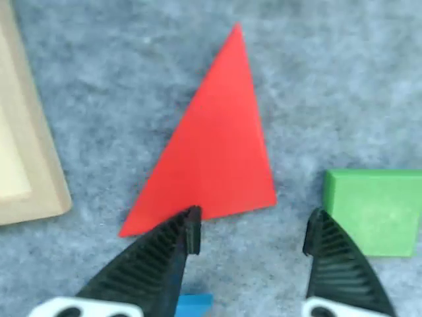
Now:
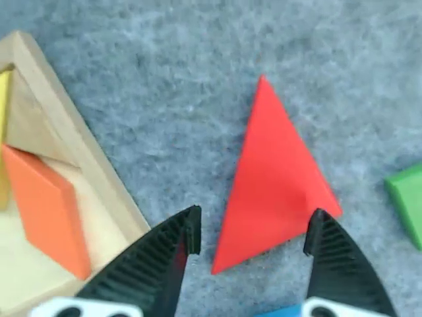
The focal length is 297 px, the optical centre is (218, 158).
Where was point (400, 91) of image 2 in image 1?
[374, 94]
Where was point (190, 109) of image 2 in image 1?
[146, 41]
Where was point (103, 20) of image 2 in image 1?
out of view
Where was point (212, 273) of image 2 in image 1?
[121, 237]
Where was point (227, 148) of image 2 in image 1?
[176, 102]
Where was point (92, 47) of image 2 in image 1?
out of view
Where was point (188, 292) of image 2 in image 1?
[88, 253]
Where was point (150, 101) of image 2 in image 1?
[102, 16]
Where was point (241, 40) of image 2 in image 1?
out of view
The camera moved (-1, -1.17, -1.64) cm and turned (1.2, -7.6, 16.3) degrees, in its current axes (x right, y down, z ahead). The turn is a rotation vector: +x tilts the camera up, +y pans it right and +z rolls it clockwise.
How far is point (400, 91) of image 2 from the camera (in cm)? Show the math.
Same point in image 1: (374, 94)
Lens distortion: small
Without the rotation = (374, 94) rotated by (-1.2, 7.6, -16.3) degrees = (400, 46)
Disparity in y = 46 - 91 = -45 px
Pixels from centre = 46 - 158 = -112 px
Depth = (focal length * move down - pixels from centre * move ahead) / disparity = (297 * (-1.17) - (-112) * (-1.64)) / (-45) = (-347.49 - 183.68) / (-45) = -531.17 / (-45) = 11.8 cm
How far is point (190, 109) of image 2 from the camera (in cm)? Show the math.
Same point in image 1: (146, 41)
Lens distortion: small
Without the rotation = (146, 41) rotated by (-1.2, 7.6, -16.3) degrees = (159, 70)
Disparity in y = 70 - 109 = -39 px
Pixels from centre = 70 - 158 = -88 px
Depth = (focal length * move down - pixels from centre * move ahead) / disparity = (297 * (-1.17) - (-88) * (-1.64)) / (-39) = (-347.49 - 144.32) / (-39) = -491.81 / (-39) = 12.6 cm
